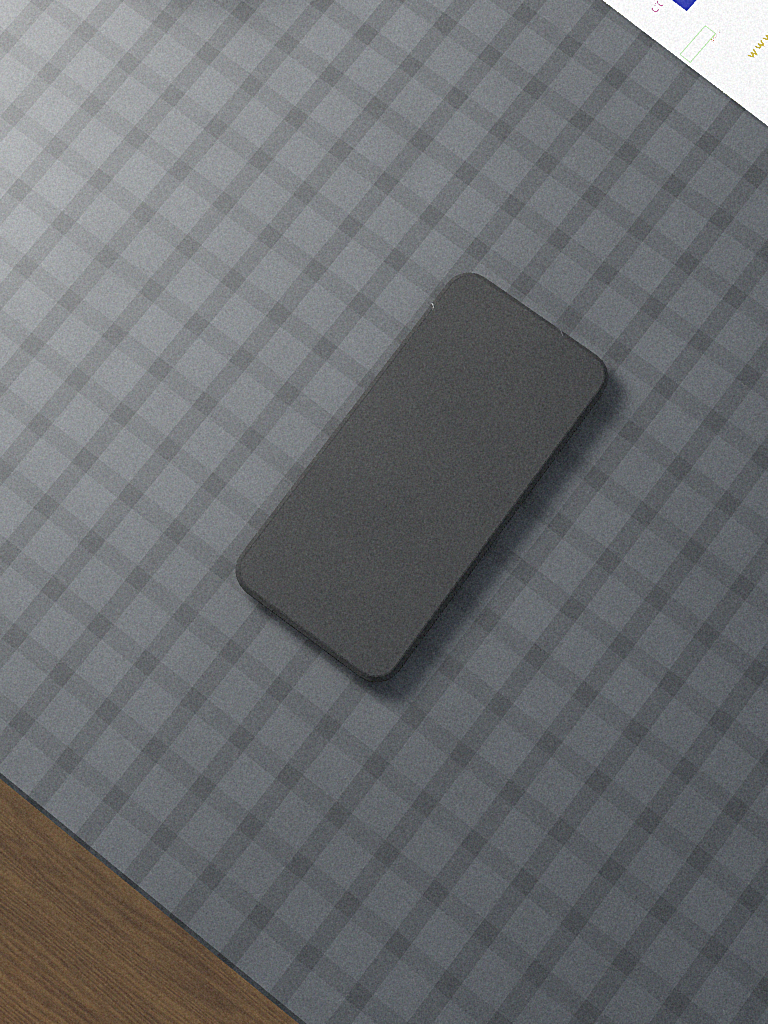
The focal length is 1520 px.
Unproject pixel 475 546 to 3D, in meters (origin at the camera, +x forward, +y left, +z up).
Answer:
(0.543, -0.033, -0.012)

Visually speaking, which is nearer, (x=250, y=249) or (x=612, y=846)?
(x=612, y=846)

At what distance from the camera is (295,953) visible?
0.526 metres

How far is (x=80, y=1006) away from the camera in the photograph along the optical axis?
1.220 m

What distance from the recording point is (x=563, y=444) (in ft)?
1.806

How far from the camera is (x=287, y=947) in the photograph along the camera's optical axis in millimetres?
527

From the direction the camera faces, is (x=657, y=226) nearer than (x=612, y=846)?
No

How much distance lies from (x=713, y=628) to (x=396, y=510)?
0.397 ft

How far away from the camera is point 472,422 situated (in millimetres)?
551

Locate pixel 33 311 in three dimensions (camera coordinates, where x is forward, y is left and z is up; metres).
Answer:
(0.570, 0.131, 0.075)

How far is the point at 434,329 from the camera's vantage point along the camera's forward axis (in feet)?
1.829

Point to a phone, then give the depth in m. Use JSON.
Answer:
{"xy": [421, 476], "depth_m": 0.548}

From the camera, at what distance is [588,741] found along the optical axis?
21.17 inches

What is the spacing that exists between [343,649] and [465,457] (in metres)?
0.082

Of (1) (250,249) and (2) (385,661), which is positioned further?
(1) (250,249)

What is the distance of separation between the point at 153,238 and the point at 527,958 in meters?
0.295

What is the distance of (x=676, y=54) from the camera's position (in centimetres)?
58.4

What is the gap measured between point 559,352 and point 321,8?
16.7 cm
